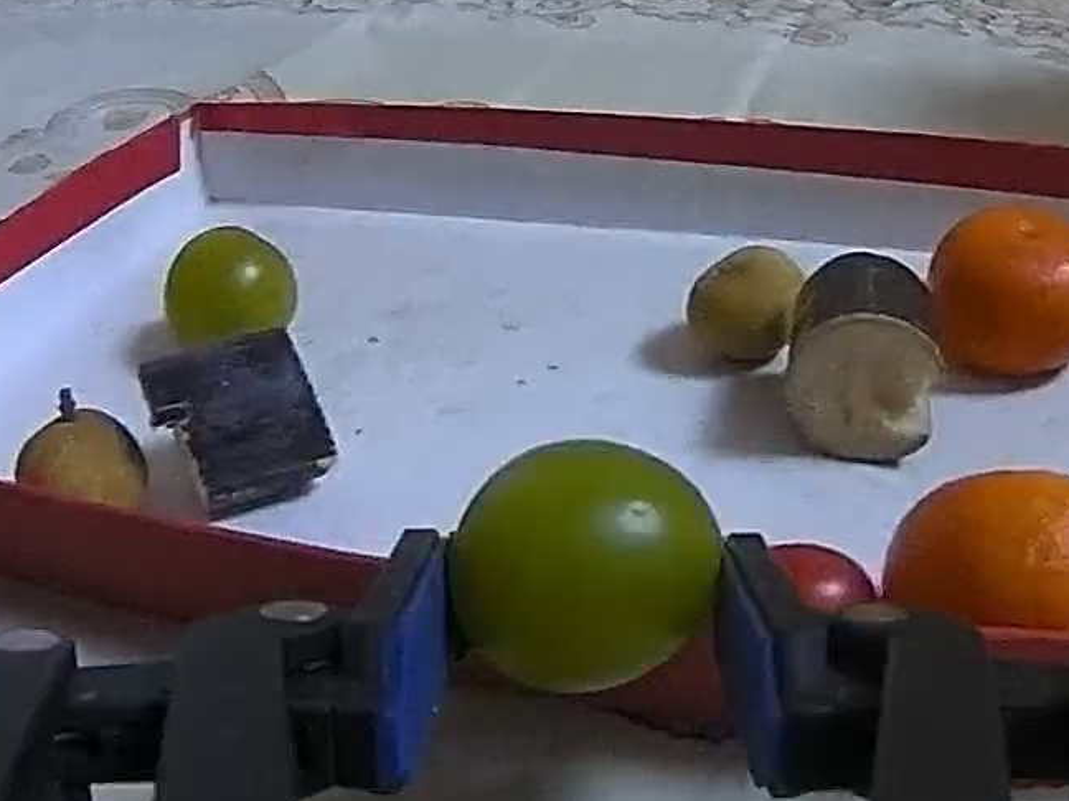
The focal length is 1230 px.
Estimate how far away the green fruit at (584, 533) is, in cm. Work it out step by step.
True size ≈ 2.9 cm
Edge pixels: (584, 439), (584, 691)
Apparent size = 691 − 439 = 252 px
Depth = focal length × true size ÷ apparent size = 1230 × 2.9 ÷ 252 = 14.2 cm
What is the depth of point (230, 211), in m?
0.397
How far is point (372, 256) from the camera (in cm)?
36.5
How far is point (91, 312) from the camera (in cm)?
34.1
